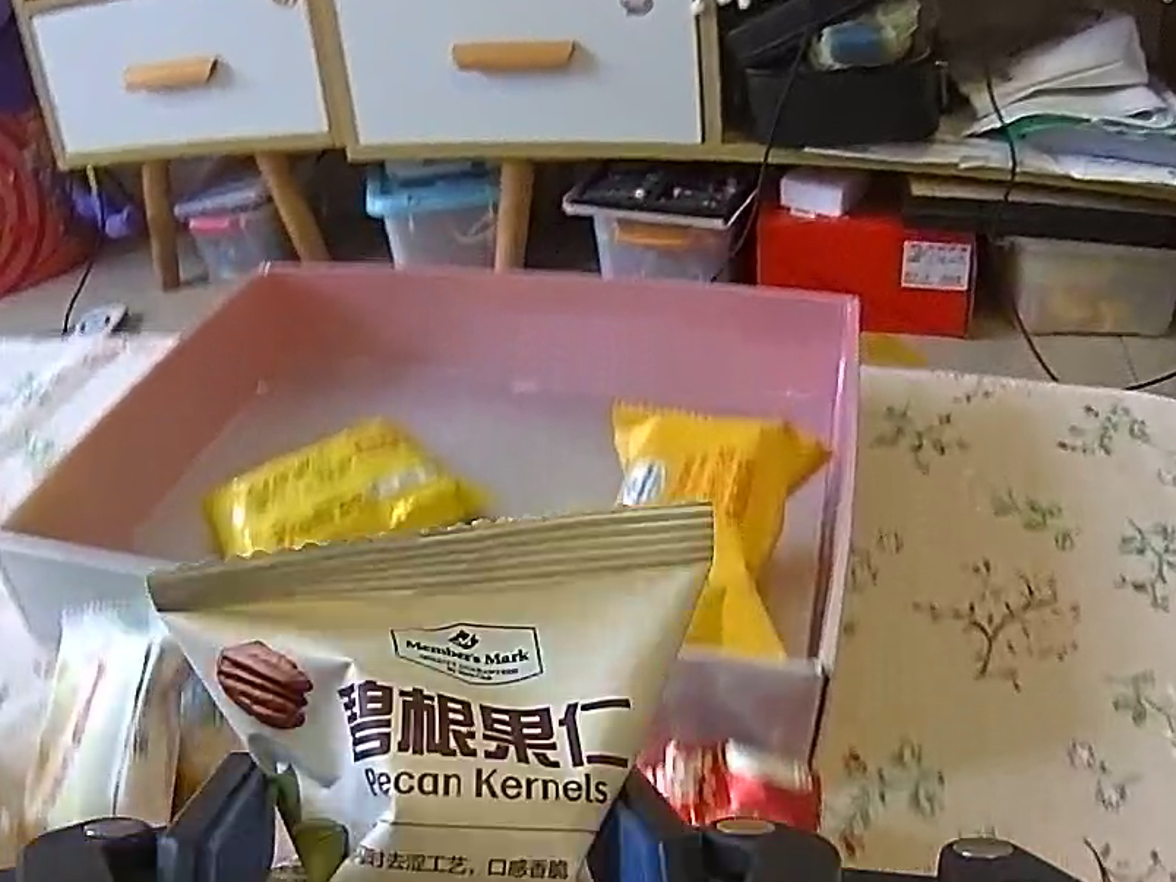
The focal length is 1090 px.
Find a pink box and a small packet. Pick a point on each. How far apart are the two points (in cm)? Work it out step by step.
Pink box: pixel (505, 375), depth ≈ 44.7 cm
Small packet: pixel (359, 480), depth ≈ 35.9 cm
Difference across the image ≈ 7.2 cm
Depth difference = 44.7 − 35.9 = 8.8 cm
Straight-line distance = √(difference across the image² + depth difference²) = √(7.2² + 8.8²) = 11.4 cm
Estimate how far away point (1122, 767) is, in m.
0.252
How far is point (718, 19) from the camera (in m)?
0.913
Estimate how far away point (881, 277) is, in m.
1.016
